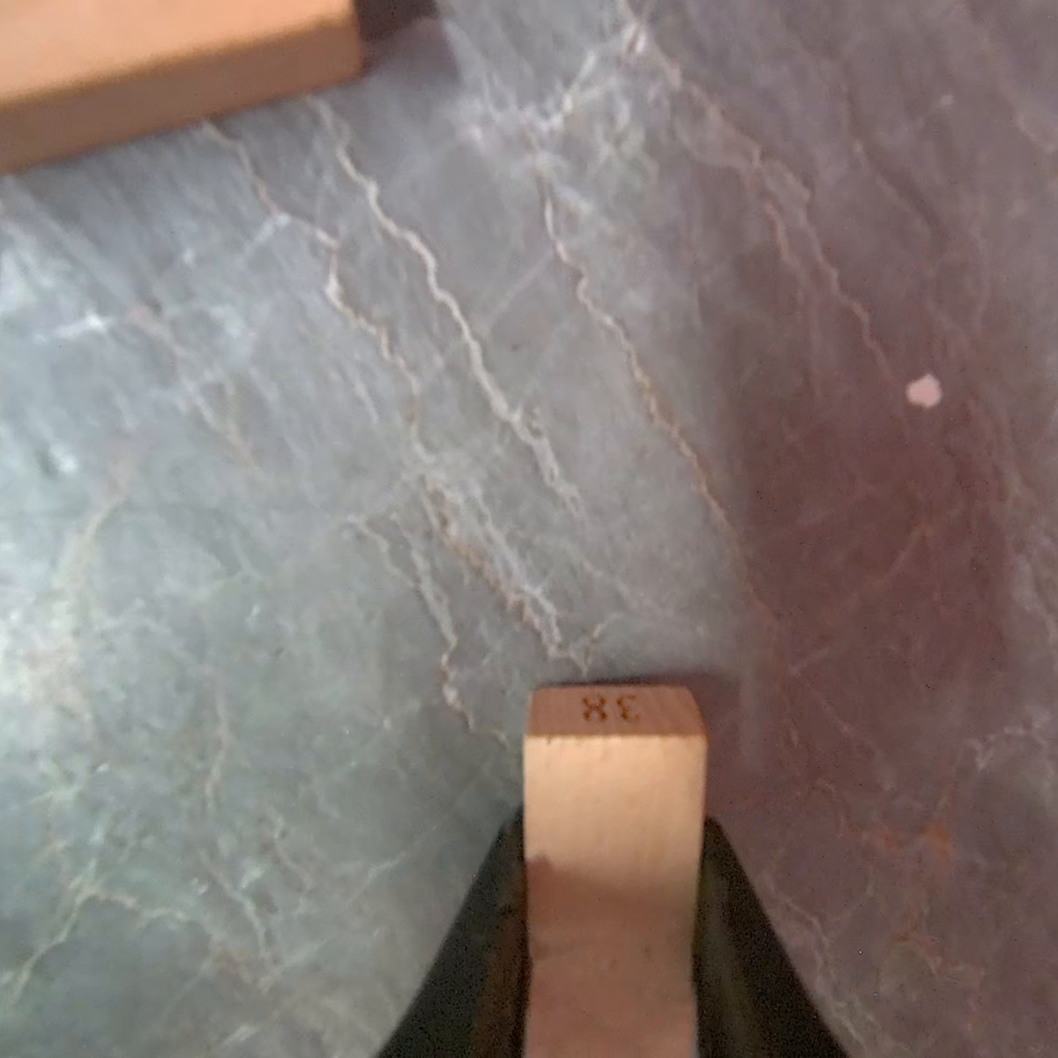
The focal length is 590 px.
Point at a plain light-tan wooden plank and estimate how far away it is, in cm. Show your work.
Pixel: (617, 743)
Edge pixels: (526, 871), (698, 871)
Size in the image = 698 − 526 = 172 px
Physical size ≈ 2.4 cm
Depth = focal length × physical size ÷ size in the image = 590 × 2.4 ÷ 172 = 8.2 cm
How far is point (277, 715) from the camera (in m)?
0.08
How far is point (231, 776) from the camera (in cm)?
8.2
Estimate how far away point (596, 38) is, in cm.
7.5
